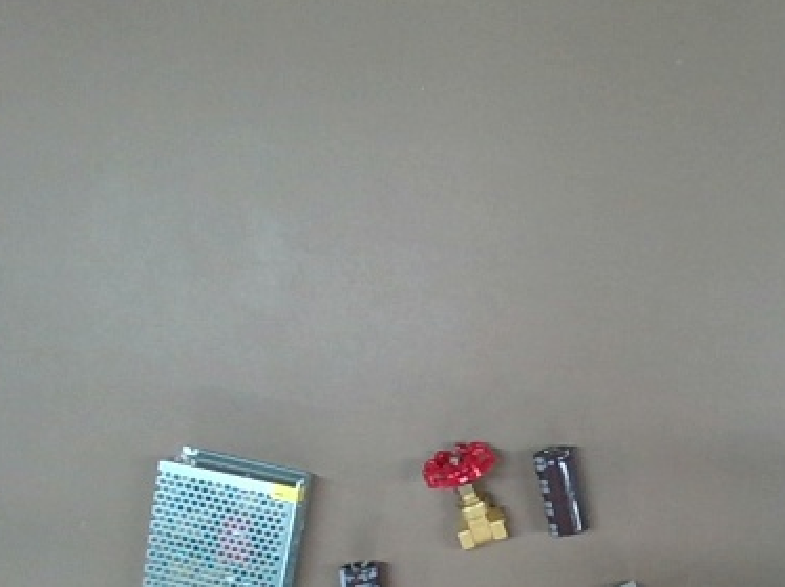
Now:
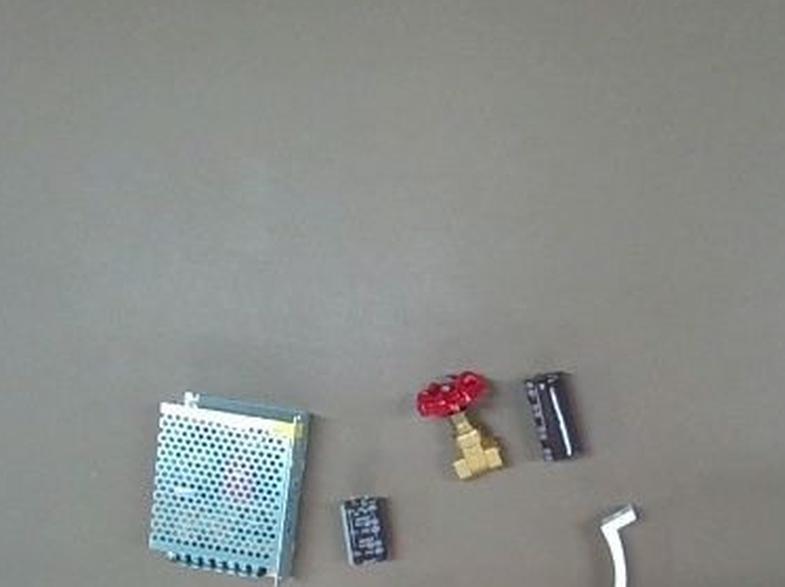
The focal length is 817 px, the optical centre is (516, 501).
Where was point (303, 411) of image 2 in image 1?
[305, 472]
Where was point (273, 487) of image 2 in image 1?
[273, 551]
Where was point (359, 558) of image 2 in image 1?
out of view
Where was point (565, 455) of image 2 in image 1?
[572, 532]
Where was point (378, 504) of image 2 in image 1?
[378, 570]
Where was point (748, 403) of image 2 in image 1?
[755, 485]
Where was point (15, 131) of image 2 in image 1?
[17, 169]
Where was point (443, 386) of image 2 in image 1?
[452, 457]
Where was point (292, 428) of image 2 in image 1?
[295, 492]
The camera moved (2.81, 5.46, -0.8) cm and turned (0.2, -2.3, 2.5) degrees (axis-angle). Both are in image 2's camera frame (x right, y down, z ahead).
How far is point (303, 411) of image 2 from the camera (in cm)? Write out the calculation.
In image 1: (305, 472)
Lens distortion: small
With the camera's turn undone = (305, 472) rotated by (-0.2, 2.3, -2.5) degrees = (339, 484)
Parallax in y = 484 - 411 = 73 px
Pixels from centre = 484 - 501 = -17 px
Depth = (focal length × move down - pixels from centre × move ahead) / parallax = (817 × 5.46 - (-17) × (-0.8)) / 73 = (4460.82 - 13.6) / 73 = 4447.22 / 73 = 60.9 cm
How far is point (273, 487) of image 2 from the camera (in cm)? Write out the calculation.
In image 1: (273, 551)
Lens distortion: small
With the camera's turn undone = (273, 551) rotated by (-0.2, 2.3, -2.5) degrees = (311, 563)
Parallax in y = 563 - 487 = 76 px
Pixels from centre = 563 - 501 = 62 px
Depth = (focal length × move down - pixels from centre × move ahead) / parallax = (817 × 5.46 - 62 × (-0.8)) / 76 = (4460.82 - (-49.6)) / 76 = 4510.42 / 76 = 59.3 cm
